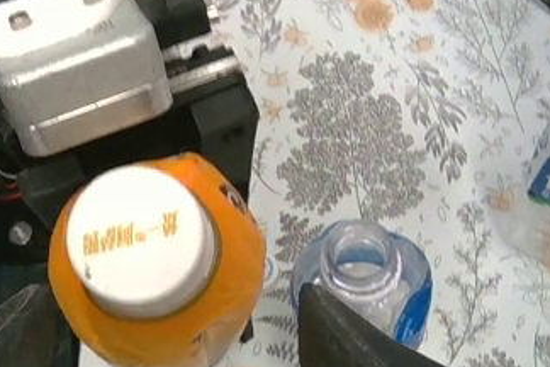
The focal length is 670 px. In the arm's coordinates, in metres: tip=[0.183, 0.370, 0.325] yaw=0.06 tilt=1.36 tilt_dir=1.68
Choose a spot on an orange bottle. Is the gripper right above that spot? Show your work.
Orange bottle: pixel (158, 245)
Spot straight below the gripper: (174, 300)
Gap right in the picture ~ 0.001 m
Gap up in the picture ~ 0.005 m
Picture right, in the arm's axes = (cos(yaw), sin(yaw)) = (cos(0.06), sin(0.06)) = (0.998, 0.060)
Picture up, in the arm's axes = (-sin(yaw), cos(yaw)) = (-0.060, 0.998)
Move = gap right * picture right + gap up * picture up = 0.001 * (0.998, 0.060) + 0.005 * (-0.060, 0.998) = (0.001, 0.005) m
New position = tip + move = (0.183, 0.370) + (0.001, 0.005) = (0.184, 0.375) m
Distance to move = sqrt(0.001**2 + 0.005**2) = 0.005 m
Lined up (within 0.02 m)? 0.005 < 0.02, so yes
